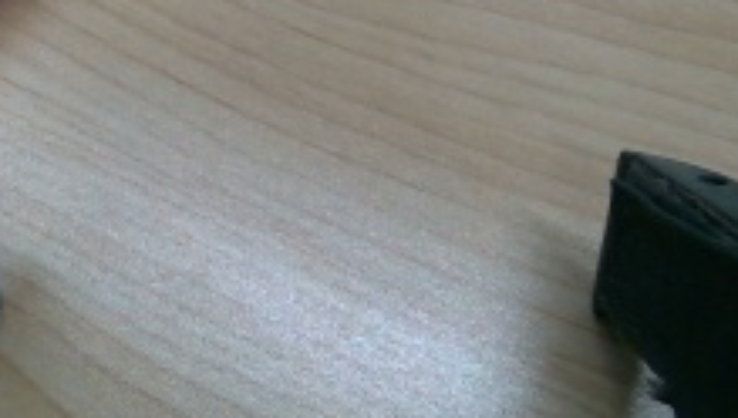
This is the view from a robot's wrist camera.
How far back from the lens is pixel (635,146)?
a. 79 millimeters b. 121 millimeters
b
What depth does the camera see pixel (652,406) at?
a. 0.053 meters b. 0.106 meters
b
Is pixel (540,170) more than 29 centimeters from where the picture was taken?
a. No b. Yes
a
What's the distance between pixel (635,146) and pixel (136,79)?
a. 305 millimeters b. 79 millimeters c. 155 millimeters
b
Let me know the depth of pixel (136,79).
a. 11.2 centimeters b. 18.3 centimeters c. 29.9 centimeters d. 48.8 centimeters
a
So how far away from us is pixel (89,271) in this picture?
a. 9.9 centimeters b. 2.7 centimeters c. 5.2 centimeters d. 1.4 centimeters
a
